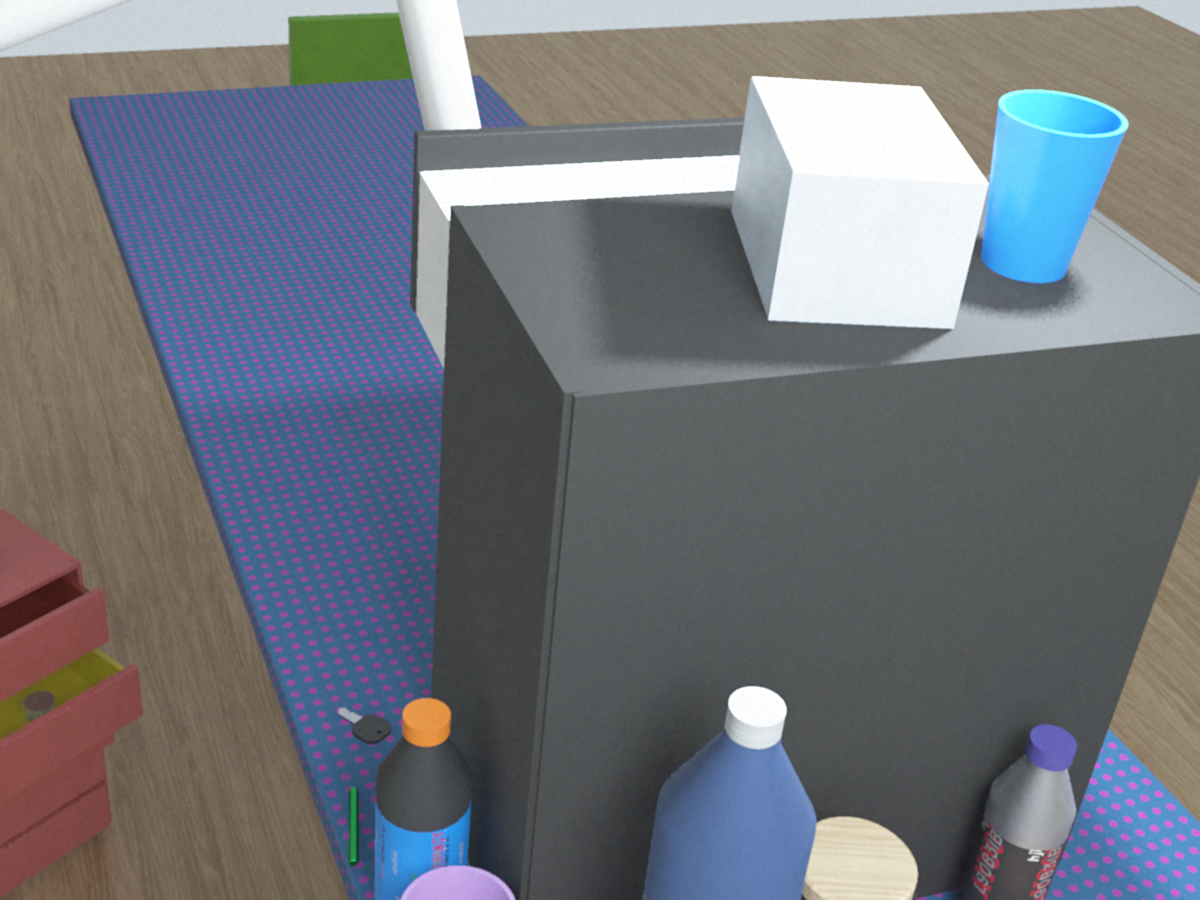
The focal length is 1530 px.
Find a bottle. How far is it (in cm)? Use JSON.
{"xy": [1024, 823], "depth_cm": 100.4}
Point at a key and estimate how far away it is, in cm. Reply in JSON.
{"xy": [367, 726], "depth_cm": 120.1}
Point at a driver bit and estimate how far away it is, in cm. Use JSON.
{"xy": [353, 827], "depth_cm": 110.8}
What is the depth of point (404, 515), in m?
1.447
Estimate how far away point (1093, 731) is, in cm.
106.7
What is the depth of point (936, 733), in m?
1.010
